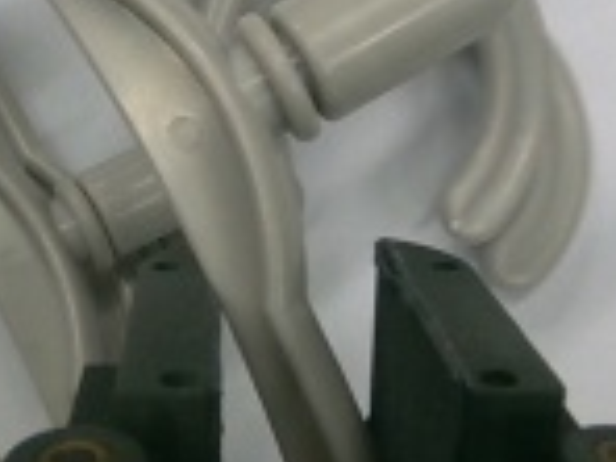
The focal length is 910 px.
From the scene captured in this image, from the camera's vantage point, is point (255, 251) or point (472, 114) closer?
point (255, 251)

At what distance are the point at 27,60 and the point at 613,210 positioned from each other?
0.11 m

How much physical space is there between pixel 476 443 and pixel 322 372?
25mm

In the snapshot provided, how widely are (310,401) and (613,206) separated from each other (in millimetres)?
98

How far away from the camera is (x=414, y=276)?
0.329ft

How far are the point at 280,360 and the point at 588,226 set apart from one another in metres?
0.09

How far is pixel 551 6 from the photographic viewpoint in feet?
0.58

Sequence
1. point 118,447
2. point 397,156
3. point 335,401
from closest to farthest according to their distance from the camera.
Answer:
1. point 118,447
2. point 335,401
3. point 397,156

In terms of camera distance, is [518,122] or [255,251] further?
[518,122]

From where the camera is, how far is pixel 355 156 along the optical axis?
0.16 m

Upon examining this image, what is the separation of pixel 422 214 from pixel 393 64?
0.06 m

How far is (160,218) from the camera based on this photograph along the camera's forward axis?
10.9 cm

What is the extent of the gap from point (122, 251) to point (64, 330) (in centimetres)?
1.2

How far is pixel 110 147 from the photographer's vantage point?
0.501 feet

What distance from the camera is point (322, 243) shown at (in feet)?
0.52

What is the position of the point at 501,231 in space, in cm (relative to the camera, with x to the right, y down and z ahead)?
(3.4, 0.0, 16.6)

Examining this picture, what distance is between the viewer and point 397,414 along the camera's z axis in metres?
0.09

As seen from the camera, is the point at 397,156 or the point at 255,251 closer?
the point at 255,251

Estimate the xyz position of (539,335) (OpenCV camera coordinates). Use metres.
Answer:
(0.041, 0.019, 0.167)

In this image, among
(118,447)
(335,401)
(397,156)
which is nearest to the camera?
(118,447)

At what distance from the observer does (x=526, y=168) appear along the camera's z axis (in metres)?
0.17

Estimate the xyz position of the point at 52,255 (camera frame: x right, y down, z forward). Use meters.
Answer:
(-0.030, 0.003, 0.103)

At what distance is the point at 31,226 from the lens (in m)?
0.10
